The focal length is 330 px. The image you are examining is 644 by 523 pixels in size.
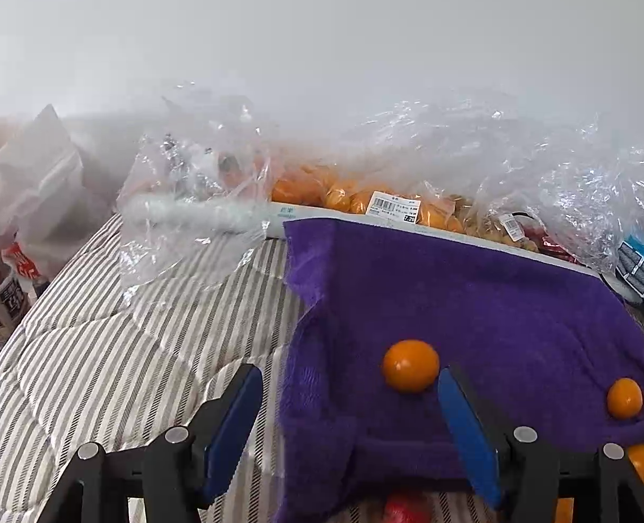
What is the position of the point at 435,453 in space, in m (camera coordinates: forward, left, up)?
(0.114, -0.047, -0.080)

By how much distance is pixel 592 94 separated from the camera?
34.6 cm

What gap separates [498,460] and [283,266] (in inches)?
9.45

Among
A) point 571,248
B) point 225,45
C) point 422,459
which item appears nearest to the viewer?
point 422,459

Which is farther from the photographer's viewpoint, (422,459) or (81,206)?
(81,206)

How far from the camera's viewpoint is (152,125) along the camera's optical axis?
39.6 cm

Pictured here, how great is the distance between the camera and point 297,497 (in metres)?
0.091

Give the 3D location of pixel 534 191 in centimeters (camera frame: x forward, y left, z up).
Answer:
(36.2, -28.1, 10.0)

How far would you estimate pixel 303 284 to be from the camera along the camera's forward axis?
208 mm

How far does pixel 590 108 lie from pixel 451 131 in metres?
0.286

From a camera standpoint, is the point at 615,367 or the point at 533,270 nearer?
the point at 615,367

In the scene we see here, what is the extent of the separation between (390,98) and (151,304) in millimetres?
361

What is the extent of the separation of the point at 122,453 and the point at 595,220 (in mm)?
491

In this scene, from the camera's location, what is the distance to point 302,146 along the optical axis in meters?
0.405

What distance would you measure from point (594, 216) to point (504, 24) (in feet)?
0.971

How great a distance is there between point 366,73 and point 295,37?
0.105 m

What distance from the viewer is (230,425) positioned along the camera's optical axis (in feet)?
0.266

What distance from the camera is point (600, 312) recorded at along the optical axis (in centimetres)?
25.8

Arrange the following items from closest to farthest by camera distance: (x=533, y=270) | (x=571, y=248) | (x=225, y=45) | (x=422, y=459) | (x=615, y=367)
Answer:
(x=422, y=459)
(x=615, y=367)
(x=533, y=270)
(x=571, y=248)
(x=225, y=45)

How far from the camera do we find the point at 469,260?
0.285 meters

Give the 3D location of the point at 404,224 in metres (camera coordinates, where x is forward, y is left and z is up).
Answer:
(0.317, -0.082, 0.038)

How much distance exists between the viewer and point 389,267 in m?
0.271

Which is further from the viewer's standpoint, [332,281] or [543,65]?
[543,65]
